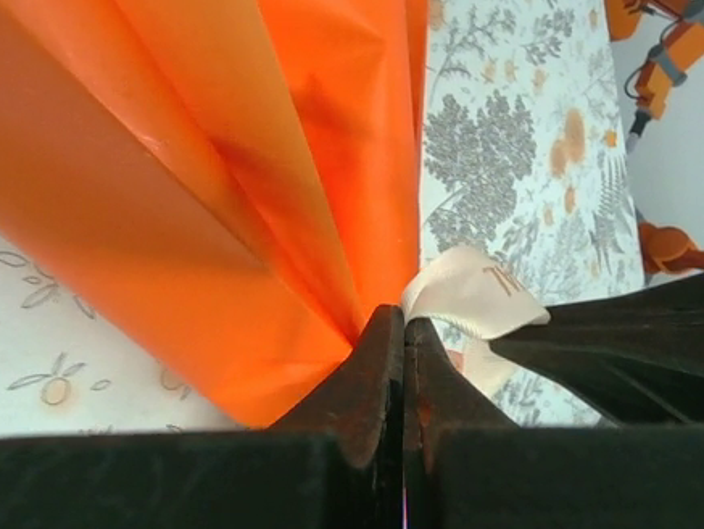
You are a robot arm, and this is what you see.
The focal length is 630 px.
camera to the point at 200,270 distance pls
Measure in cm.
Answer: I'd say 16.7 cm.
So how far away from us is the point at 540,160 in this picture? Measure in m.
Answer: Close to 0.467 m.
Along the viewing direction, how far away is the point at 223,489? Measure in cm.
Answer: 3.3 cm from the camera.
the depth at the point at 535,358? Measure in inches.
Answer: I'd say 7.9 in.
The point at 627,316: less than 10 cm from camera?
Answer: no
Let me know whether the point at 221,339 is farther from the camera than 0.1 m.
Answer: yes
